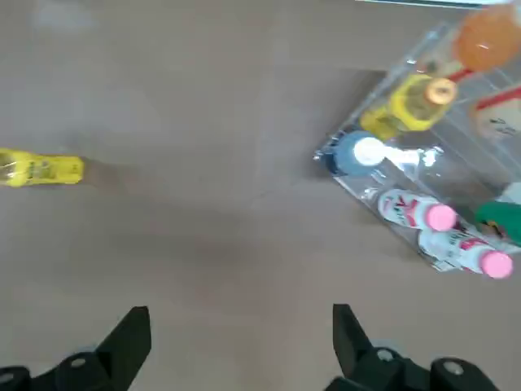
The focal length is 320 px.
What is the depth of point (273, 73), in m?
0.653
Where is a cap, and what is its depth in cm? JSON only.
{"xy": [496, 264], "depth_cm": 45.6}
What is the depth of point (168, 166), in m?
0.677
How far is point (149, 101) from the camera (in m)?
0.670
